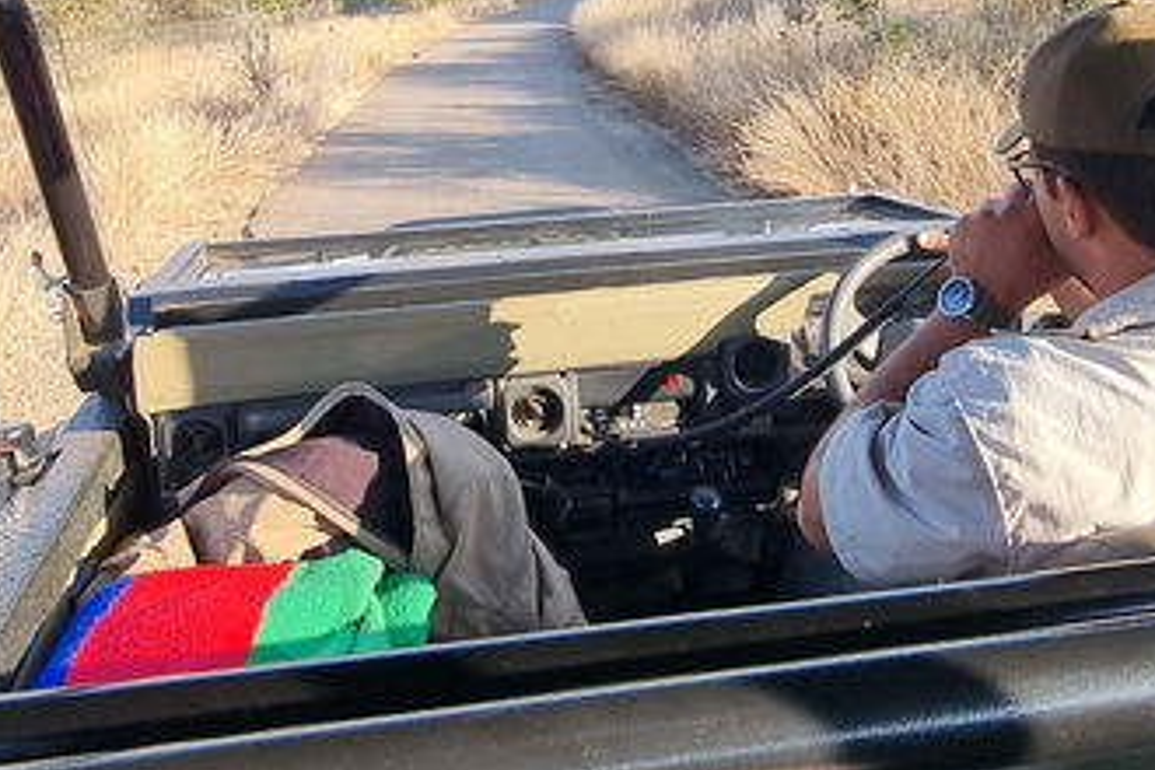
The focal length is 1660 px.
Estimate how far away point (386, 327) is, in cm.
225.3
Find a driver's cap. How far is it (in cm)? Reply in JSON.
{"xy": [1128, 82], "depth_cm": 145.1}
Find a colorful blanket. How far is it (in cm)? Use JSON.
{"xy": [236, 617], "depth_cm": 135.3}
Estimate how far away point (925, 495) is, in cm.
137.4
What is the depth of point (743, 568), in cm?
227.1
